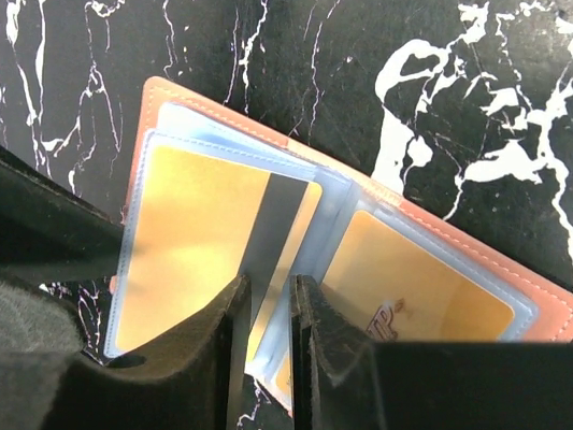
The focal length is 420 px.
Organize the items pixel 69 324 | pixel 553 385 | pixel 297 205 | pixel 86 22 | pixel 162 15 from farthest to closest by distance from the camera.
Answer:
pixel 86 22 > pixel 162 15 > pixel 297 205 > pixel 69 324 > pixel 553 385

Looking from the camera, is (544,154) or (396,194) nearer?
(544,154)

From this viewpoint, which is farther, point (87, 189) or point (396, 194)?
point (87, 189)

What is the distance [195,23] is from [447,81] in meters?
0.10

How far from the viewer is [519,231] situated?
116 millimetres

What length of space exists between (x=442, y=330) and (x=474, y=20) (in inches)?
3.28

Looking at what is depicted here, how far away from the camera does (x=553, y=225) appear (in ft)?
0.36

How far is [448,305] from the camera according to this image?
11.3cm

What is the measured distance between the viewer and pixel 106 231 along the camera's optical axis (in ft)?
0.47

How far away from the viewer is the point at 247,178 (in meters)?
0.13

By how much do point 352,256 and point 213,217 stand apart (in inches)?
1.83

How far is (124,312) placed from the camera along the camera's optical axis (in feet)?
0.52

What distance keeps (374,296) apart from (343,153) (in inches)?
1.87

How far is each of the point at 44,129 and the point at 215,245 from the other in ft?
0.51

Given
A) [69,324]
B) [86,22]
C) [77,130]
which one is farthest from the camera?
[77,130]

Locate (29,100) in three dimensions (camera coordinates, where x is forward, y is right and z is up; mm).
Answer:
(236, -142, 63)

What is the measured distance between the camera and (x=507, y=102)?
11.1 cm

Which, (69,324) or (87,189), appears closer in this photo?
(69,324)

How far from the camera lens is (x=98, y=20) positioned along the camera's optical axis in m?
0.19

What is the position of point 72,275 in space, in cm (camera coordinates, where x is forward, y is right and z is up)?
(14.5, -7.4, -2.1)

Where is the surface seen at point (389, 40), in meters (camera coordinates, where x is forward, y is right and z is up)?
(0.124, 0.030, 0.051)

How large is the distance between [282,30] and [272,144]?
0.122ft

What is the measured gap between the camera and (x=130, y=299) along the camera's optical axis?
15.5cm
